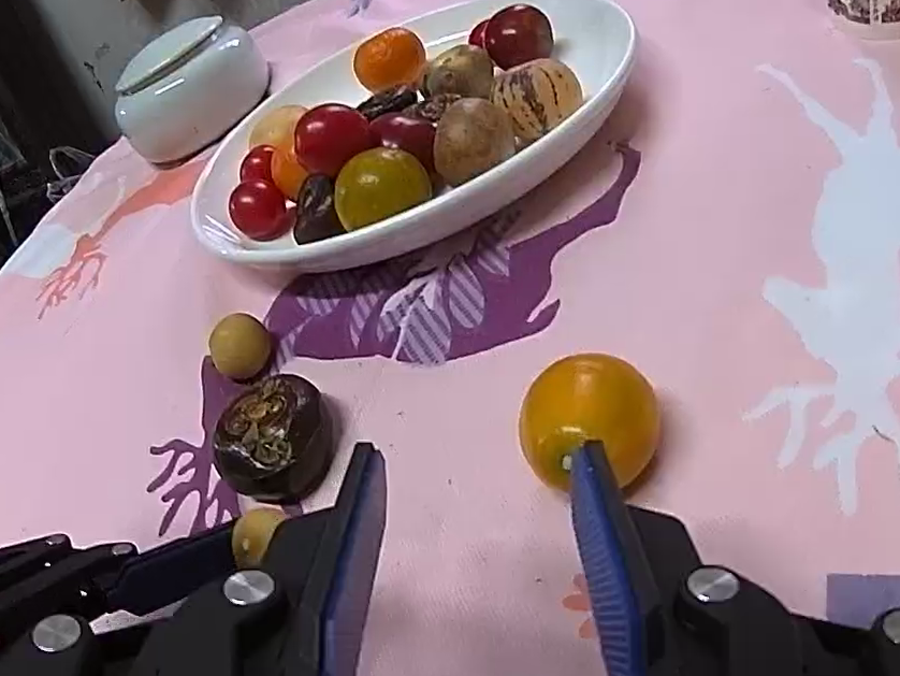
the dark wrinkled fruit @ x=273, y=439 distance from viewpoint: 203 mm
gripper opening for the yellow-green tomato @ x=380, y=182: 38 mm
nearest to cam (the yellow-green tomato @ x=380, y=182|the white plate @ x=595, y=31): the yellow-green tomato
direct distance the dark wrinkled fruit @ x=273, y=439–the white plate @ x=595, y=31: 267 mm
